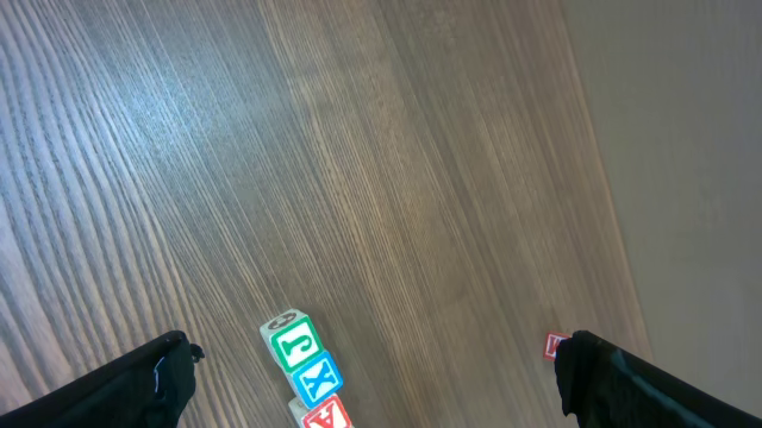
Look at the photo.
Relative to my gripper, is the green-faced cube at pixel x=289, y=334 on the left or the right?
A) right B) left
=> B)
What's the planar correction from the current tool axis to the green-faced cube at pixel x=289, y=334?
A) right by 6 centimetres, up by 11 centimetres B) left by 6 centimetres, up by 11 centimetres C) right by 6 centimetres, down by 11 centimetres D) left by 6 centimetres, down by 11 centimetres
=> D)
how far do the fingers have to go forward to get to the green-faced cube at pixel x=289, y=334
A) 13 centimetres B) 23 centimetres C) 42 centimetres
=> A)
